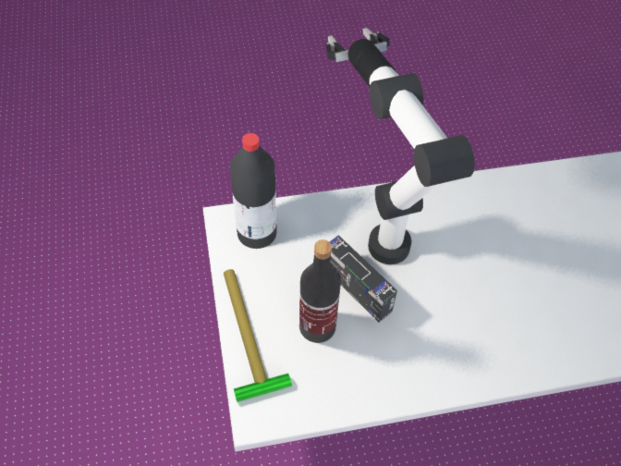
In the real scene, the bottle near (254,194) and point (456,126) are separated by 4.6 ft, point to point.
When point (451,196) and the hammer near (250,349) are compared by camera distance, the farther is point (451,196).
Of the bottle near (254,194) and point (201,173), the one farther from the camera is point (201,173).
Taking point (322,275) as the reference, point (595,324) is farther away by 0.7 ft.
As the crow flies, point (274,361) to the box near (362,280) is 0.8 ft.
Judging by eye, the box near (362,280) is 4.8 ft from the camera.
The hammer near (250,349) lies at a distance from point (595,324) of about 2.4 ft.
Point (314,152) is more remote from the camera than point (274,361) by 3.7 ft.
